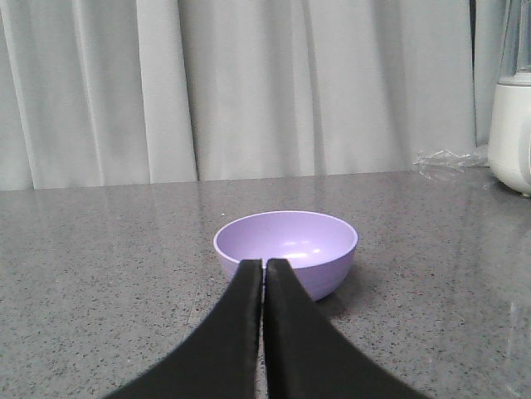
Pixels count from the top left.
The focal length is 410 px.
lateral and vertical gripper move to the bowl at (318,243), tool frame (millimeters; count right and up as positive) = 57, -137
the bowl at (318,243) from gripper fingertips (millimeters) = 312
